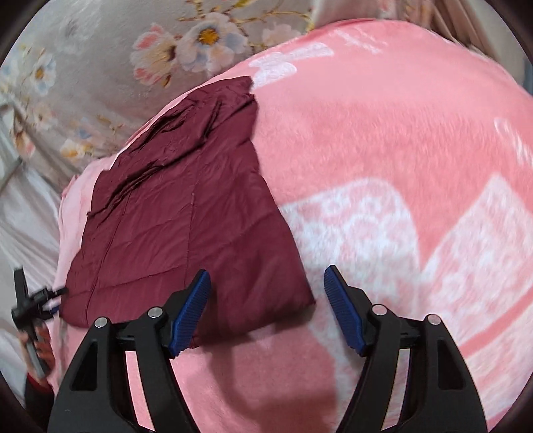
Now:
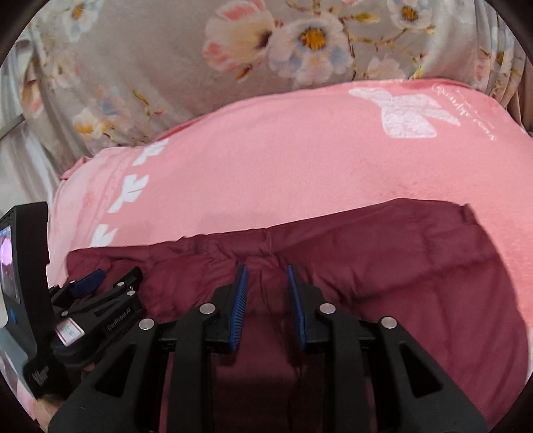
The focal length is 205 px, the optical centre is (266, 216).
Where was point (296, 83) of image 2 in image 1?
[209, 73]
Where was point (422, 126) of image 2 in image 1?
[285, 69]
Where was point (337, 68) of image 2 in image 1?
[237, 49]
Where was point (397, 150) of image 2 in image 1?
hidden
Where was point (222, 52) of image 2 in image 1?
[146, 72]
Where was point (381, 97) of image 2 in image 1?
[270, 60]
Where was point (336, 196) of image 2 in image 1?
hidden
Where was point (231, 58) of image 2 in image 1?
[154, 74]
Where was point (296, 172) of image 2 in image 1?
hidden
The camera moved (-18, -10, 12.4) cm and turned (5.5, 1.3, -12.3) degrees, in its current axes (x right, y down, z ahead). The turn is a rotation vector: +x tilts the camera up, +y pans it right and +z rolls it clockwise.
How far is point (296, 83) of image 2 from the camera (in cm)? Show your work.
In image 1: (209, 73)
Lens distortion: too large to triangulate
Depth ≈ 44.5 cm
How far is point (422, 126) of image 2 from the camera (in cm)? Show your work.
In image 1: (285, 69)
Lens distortion: too large to triangulate
Depth ≈ 25.3 cm
